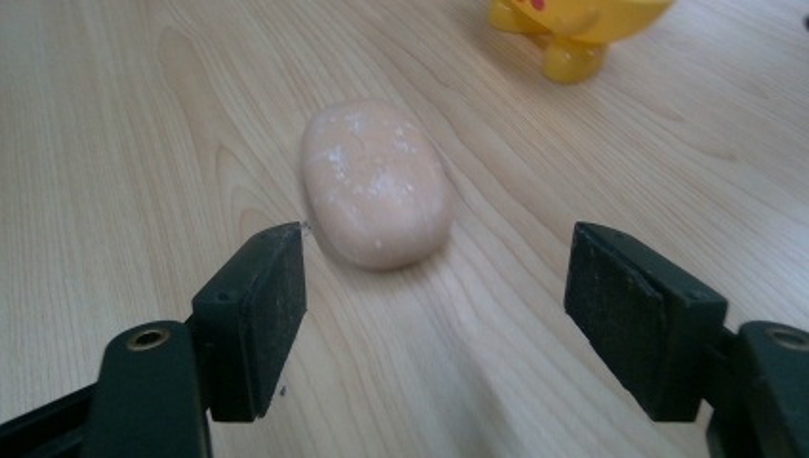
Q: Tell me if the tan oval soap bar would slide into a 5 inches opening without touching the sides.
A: Yes.
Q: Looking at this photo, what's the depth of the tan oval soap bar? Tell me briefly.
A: 6.6 inches or so.
